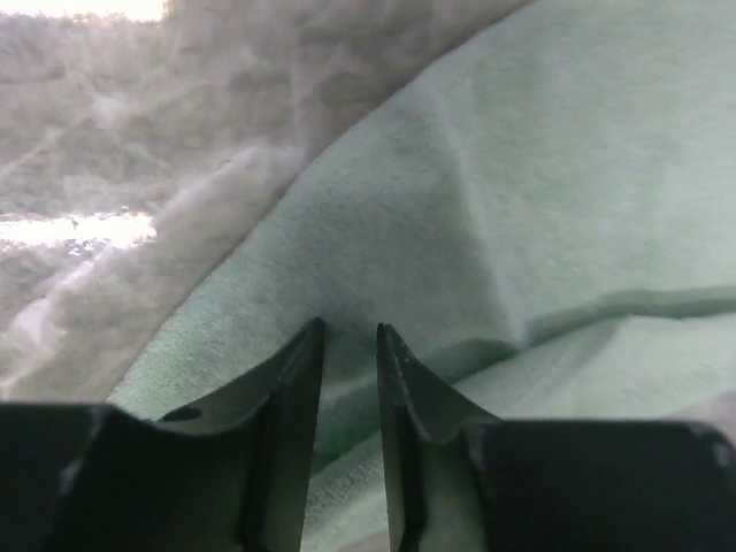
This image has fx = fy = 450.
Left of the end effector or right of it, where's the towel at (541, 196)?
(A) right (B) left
(A) right
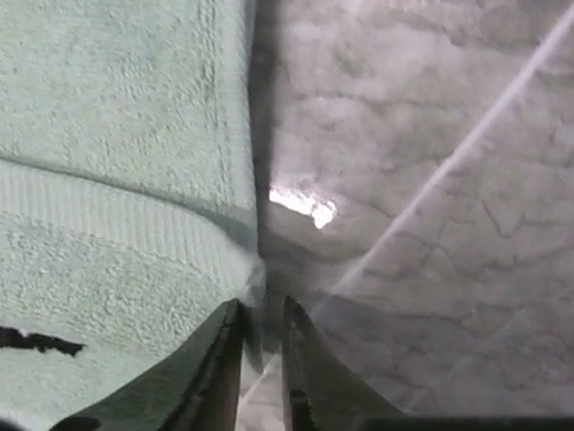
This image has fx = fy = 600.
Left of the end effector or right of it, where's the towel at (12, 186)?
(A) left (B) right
(A) left
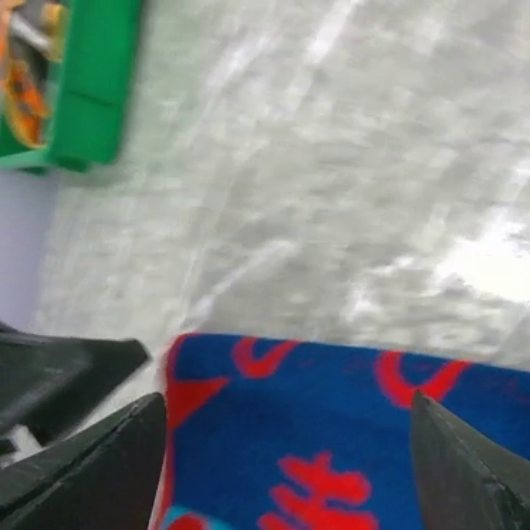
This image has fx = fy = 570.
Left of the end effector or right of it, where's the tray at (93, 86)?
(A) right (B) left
(B) left
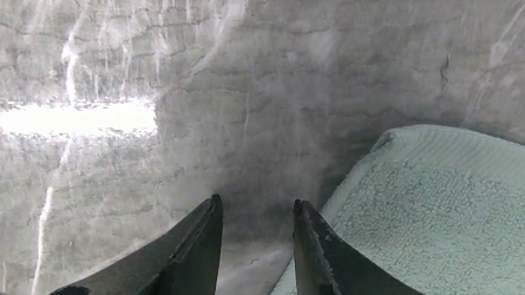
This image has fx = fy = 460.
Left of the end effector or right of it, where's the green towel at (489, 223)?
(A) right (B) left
(A) right
